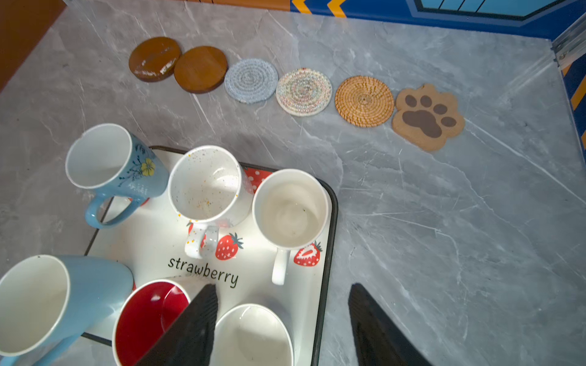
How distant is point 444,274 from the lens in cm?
28.7

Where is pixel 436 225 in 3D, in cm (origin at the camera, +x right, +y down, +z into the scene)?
(22.6, 6.8, 30.8)

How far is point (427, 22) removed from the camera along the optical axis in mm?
459

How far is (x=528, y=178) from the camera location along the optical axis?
324 millimetres

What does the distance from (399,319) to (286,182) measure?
9.03 inches

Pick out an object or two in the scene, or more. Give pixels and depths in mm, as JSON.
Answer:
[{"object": "white strawberry-printed tray", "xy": [152, 241], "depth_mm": 319}, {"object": "grey marble table", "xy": [444, 222], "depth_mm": 309}]

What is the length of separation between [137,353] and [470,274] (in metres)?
0.427

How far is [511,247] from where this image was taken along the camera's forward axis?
0.294 metres

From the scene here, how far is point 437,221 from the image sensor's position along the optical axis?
0.310m

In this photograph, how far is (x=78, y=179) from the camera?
251 mm

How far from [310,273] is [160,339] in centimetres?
25.1

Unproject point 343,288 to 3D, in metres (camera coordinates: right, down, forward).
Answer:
(0.080, 0.145, 0.287)

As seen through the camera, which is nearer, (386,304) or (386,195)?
(386,304)

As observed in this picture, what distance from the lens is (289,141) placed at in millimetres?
367

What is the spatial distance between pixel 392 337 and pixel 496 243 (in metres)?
0.360

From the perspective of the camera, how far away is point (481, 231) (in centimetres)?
30.3

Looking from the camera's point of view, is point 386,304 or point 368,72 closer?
point 386,304

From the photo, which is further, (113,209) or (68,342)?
(113,209)
